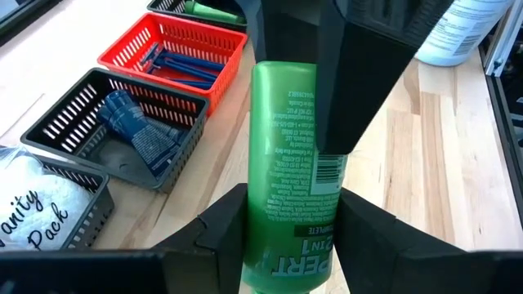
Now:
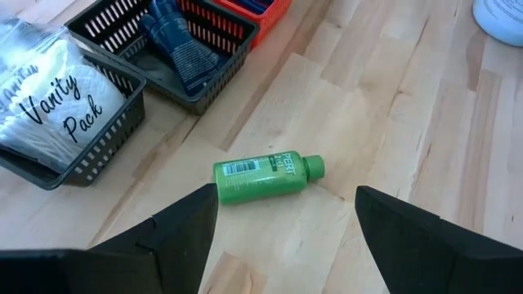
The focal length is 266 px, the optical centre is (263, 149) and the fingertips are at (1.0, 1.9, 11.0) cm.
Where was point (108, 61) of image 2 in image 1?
[68, 164]
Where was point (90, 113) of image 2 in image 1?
[55, 221]
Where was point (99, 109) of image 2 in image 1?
[64, 214]
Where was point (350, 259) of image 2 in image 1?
out of view
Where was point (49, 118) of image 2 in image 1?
[12, 238]
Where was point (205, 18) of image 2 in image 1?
[159, 99]
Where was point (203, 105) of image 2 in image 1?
[170, 183]
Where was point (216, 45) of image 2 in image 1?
[175, 120]
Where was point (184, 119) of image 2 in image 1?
[154, 199]
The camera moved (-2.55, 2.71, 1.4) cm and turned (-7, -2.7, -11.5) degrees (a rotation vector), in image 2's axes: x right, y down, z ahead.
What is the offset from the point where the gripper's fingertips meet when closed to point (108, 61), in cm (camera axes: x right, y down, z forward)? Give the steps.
In image 1: (68, 164)
Lens distortion: small
Corrected for the turn = (68, 164) rotated by (7, 2.7, 11.5) degrees = (89, 95)
Disparity in y = 95 - 61 = 34 px
Pixels from centre = 95 - 149 = -54 px
Depth = (focal length * move down - pixels from centre * move ahead) / disparity = (266 * 2.71 - (-54) * 1.4) / 34 = (720.86 - (-75.6)) / 34 = 796.46 / 34 = 23.4 cm
Right of the camera: about -13.9 cm
Down from the camera: about -7.8 cm
Offset = (right, down, depth) - fingertips = (-13.9, -7.8, 23.4) - (1.0, 1.9, 11.0) = (-14.9, -9.7, 12.4) cm
Between the fingers? no
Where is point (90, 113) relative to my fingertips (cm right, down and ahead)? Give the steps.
In image 1: (55, 221)
Lens distortion: small
Corrected for the turn = (55, 221) rotated by (7, 2.7, 11.5) degrees = (71, 146)
Disparity in y = 146 - 113 = 33 px
Pixels from centre = 146 - 149 = -3 px
Depth = (focal length * move down - pixels from centre * move ahead) / disparity = (266 * 2.71 - (-3) * 1.4) / 33 = (720.86 - (-4.2)) / 33 = 725.06 / 33 = 22.0 cm
Right of the camera: about -14.5 cm
Down from the camera: about -3.0 cm
Offset = (right, down, depth) - fingertips = (-14.5, -3.0, 22.0) - (1.0, 1.9, 11.0) = (-15.5, -4.9, 11.0) cm
Between the fingers? no
